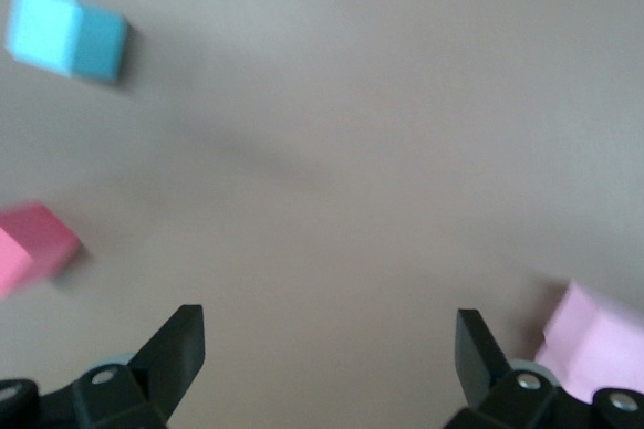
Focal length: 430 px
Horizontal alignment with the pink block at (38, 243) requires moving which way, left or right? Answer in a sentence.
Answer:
Horizontally, the pink block at (38, 243) is offset from the gripper to the left.
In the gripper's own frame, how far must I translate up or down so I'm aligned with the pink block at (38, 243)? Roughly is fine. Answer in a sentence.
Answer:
The TCP, moving up or down in gripper coordinates to center on the pink block at (38, 243), needs to go 3 centimeters down.
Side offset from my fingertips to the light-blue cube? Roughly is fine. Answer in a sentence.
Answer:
Measured left/right from the fingertips, the light-blue cube sits 24 centimeters to the left.
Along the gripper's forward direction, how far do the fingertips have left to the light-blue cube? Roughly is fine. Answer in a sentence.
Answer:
The approach depth from the fingertips to the light-blue cube is about 22 centimeters.
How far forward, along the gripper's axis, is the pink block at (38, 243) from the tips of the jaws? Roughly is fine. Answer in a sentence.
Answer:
Along the gripper's pointing direction, the pink block at (38, 243) lies ahead of the fingertips by 25 centimeters.
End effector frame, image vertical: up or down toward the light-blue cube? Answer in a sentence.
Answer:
Seen from the hand camera, aiming at the light-blue cube calls for a shift up.
